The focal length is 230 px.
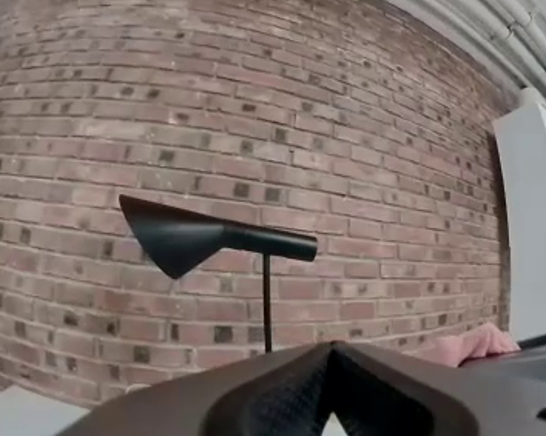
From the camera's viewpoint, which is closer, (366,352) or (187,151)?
(366,352)

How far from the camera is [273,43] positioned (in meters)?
0.694

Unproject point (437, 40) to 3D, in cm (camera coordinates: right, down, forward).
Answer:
(86.6, -104.9, 93.5)

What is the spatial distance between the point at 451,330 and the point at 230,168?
0.918 metres

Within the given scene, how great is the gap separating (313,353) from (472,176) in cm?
112.0

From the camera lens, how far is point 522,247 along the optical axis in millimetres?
626

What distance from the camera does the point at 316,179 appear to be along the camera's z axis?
63.4 cm

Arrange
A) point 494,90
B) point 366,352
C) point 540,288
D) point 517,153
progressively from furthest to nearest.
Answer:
point 494,90
point 517,153
point 540,288
point 366,352

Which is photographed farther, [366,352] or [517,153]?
[517,153]

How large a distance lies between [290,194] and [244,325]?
1.147 feet

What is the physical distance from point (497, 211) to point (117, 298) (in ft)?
4.785

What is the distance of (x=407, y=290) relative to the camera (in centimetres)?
62.4

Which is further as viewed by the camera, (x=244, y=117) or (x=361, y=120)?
(x=361, y=120)

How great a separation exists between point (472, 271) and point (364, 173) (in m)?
0.618

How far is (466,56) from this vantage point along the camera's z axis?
0.990 m

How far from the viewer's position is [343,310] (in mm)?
581

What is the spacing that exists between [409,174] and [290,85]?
1.613 feet

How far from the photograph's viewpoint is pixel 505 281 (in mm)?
729

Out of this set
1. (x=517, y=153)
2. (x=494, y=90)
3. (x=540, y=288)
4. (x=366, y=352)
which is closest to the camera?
(x=366, y=352)

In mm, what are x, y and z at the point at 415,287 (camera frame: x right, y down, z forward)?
(451, 225, 632)

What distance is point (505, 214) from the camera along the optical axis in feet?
2.610

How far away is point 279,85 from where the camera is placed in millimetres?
668

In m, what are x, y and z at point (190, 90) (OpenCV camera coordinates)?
(-0.239, -0.352, 0.615)
